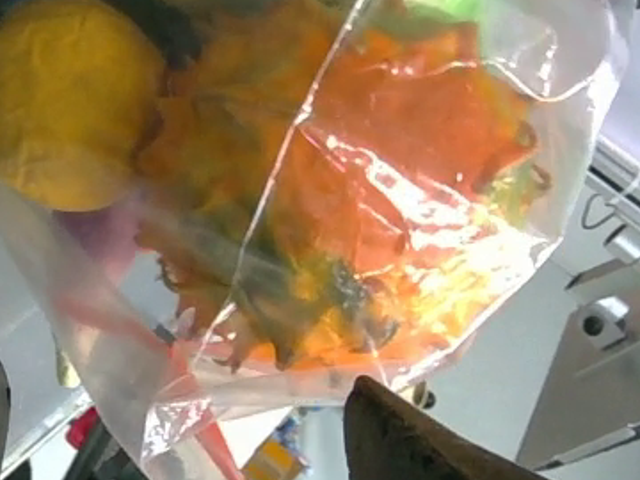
Operator: Pixel x=470, y=86: less than 20 inches from camera? (Y/N)
Robot: Y
Operator: In this picture, how far from the camera is pixel x=557, y=191? (Unit: inches) Number only.
Robot: 7.2
Operator: please estimate depth for pixel x=88, y=70
(Unit: inches) Number only.
Robot: 6.9
Operator: Estimate the distance that separates pixel x=393, y=192 and pixel x=88, y=70. (Unit: inches) Number only.
Robot: 3.0
Operator: What's the distance from my viewpoint to pixel x=418, y=143? (Unit: inches) Number only.
Robot: 6.5
Operator: Report the point-to-point distance between pixel x=470, y=86 and pixel x=136, y=292. (Unit: inches) Number only.
Robot: 3.4
Operator: Determine whether pixel x=136, y=292 is positioned at a distance of less than 9 inches from the camera. (Y/N)
Robot: Y
